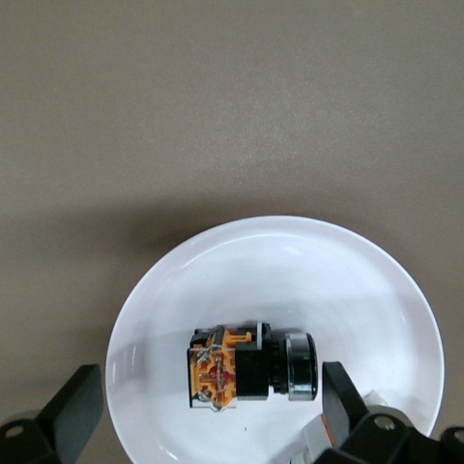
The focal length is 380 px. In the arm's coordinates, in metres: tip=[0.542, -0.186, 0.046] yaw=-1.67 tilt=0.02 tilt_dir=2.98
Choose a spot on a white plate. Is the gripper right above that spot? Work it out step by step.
White plate: pixel (305, 275)
Where the gripper would land: (215, 332)
Error right in the picture ≈ 0.050 m
Error up in the picture ≈ 0.029 m
Picture right, in the arm's axes = (cos(yaw), sin(yaw)) = (cos(-1.67), sin(-1.67)) = (-0.099, -0.995)
Picture up, in the arm's axes = (-sin(yaw), cos(yaw)) = (0.995, -0.099)
Move = error right × picture right + error up × picture up = 0.050 × (-0.099, -0.995) + 0.029 × (0.995, -0.099) = (0.024, -0.053) m
Goal = tip + move = (0.542, -0.186) + (0.024, -0.053) = (0.566, -0.239) m
Distance to move = √(0.024² + (-0.053)²) = 0.058 m
Lined up (within 0.02 m)? 0.058 ≥ 0.02, so no
